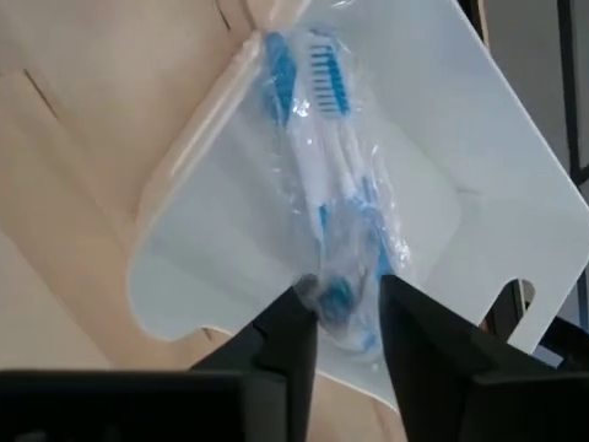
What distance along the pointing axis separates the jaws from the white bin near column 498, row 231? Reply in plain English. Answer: Only counting the approach direction, the white bin near column 498, row 231 is forward of the fingertip plane by 0.111 m.
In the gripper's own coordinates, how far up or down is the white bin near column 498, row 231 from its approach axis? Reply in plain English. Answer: The up/down offset of the white bin near column 498, row 231 from the tool axis, in the gripper's own frame, is 0.027 m down.
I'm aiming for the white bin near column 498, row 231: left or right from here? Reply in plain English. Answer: To line up with the white bin near column 498, row 231, the gripper must shift right.
